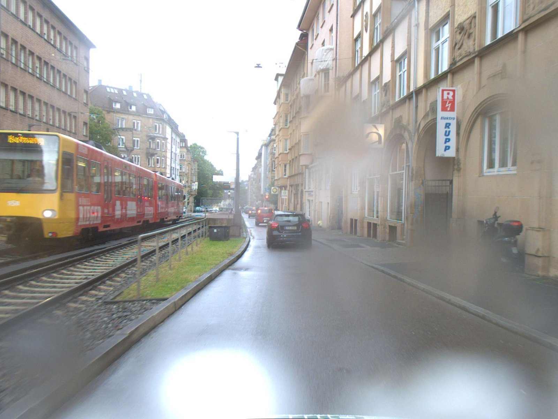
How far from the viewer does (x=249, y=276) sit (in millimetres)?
12804

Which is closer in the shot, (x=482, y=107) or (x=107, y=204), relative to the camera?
(x=482, y=107)

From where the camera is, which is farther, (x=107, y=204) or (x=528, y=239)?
(x=107, y=204)

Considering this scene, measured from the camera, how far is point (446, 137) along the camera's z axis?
16.1m

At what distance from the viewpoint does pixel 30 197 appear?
16776 millimetres

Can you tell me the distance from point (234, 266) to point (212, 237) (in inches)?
383

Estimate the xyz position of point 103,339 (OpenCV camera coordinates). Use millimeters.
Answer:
(-1915, 1351, 6189)

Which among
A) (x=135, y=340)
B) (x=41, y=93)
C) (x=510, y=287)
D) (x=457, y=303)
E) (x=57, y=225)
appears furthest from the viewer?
(x=41, y=93)

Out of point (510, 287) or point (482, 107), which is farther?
point (482, 107)

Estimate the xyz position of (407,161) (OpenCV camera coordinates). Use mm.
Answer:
(5093, -1828, 22228)

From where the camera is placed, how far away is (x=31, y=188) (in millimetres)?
16881

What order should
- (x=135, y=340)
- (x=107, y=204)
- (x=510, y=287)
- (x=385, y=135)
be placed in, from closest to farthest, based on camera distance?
(x=135, y=340) → (x=510, y=287) → (x=107, y=204) → (x=385, y=135)

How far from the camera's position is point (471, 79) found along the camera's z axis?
15.8 meters

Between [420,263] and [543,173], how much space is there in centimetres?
422

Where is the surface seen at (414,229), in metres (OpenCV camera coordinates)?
(4.94, 0.68, 20.37)

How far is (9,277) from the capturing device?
12007 mm

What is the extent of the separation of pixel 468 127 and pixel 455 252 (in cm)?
342

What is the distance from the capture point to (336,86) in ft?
126

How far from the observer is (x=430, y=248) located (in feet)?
62.3

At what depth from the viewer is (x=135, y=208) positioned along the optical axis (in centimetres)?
2797

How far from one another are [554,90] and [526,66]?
159 cm

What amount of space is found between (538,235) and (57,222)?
13122mm

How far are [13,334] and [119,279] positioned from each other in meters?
5.31
